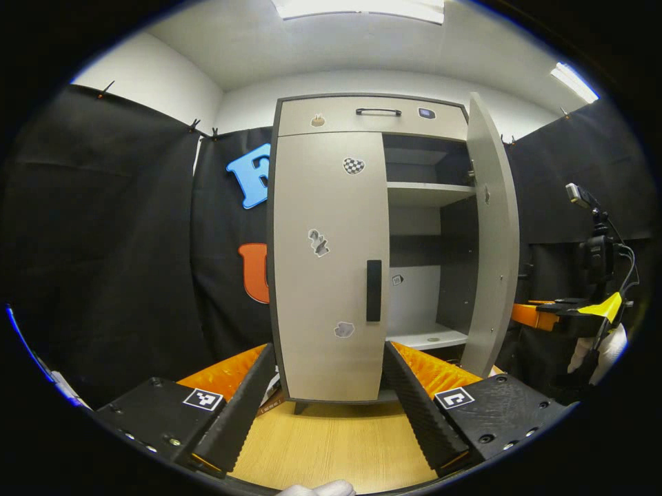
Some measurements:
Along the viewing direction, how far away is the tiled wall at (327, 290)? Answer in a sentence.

I can't find the tiled wall in this picture.

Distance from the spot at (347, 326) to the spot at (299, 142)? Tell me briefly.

About 451 mm apart.

